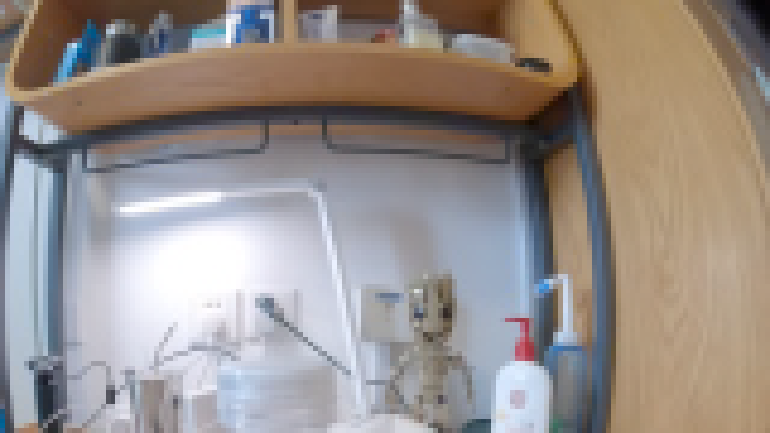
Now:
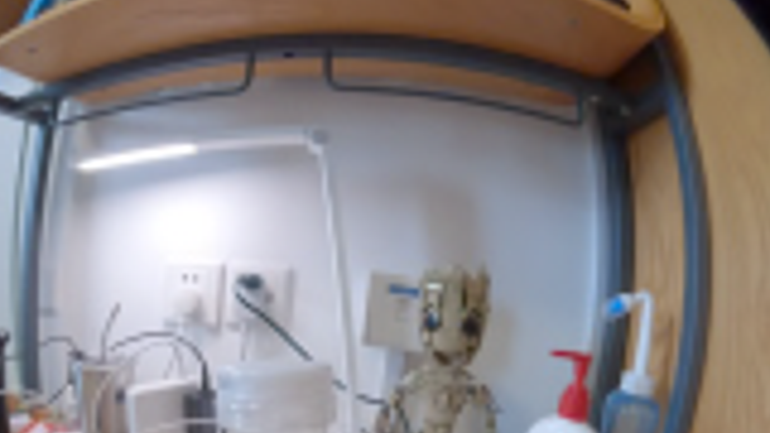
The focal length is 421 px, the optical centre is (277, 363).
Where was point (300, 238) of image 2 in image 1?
[302, 265]
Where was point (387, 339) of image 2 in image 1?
[378, 335]
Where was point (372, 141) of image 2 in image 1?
[351, 186]
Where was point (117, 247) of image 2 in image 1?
[142, 282]
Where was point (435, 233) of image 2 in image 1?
[403, 253]
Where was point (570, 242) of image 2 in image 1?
[503, 248]
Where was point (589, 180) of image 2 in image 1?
[515, 198]
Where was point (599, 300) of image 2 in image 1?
[529, 285]
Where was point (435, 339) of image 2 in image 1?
[424, 324]
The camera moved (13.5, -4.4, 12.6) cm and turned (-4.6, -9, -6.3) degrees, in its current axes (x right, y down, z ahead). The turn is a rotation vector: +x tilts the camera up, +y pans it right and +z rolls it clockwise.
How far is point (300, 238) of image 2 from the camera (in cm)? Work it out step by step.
In image 1: (302, 265)
Lens distortion: small
With the camera's turn undone = (302, 265) rotated by (4.6, 9, 6.3) degrees = (384, 233)
Disparity in x = 384 − 300 = 84 px
Pixels from centre = 384 − 277 = 107 px
Depth = (focal length × move right − pixels from centre × move ahead) / disparity = (421 × 13.5 − 107 × 12.6) / 84 = (5683.5 − 1348.2) / 84 = 4335.3 / 84 = 51.6 cm
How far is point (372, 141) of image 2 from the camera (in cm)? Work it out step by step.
In image 1: (351, 186)
Lens distortion: too large to triangulate
Depth ≈ 47.6 cm
